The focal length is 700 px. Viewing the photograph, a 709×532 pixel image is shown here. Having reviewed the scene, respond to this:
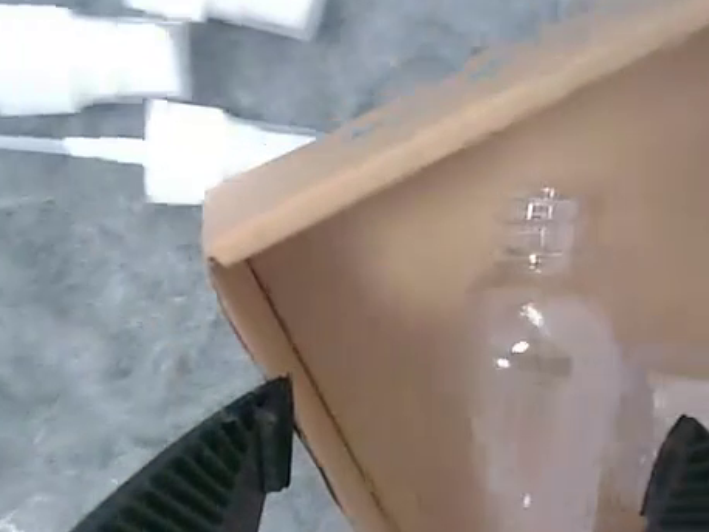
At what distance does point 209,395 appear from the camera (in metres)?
0.182

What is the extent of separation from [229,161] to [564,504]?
5.49 inches

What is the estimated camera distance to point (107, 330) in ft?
0.573

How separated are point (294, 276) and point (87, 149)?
0.193ft

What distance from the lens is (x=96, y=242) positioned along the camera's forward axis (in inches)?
6.75

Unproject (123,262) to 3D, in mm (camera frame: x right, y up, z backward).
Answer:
(-57, 1, -173)

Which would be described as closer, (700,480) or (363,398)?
(700,480)

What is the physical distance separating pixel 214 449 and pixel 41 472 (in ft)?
0.302

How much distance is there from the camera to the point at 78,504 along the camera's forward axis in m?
0.182

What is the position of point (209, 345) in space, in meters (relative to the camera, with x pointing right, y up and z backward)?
(-0.037, -0.021, -0.180)

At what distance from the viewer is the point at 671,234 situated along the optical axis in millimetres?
200

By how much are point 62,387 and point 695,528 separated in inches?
5.74

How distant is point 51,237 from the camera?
17.0 cm

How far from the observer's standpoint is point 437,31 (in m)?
0.174

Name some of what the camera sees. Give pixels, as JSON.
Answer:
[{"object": "cardboard box", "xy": [356, 186]}, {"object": "clear bottle", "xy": [544, 387]}]

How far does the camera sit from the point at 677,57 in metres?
0.189
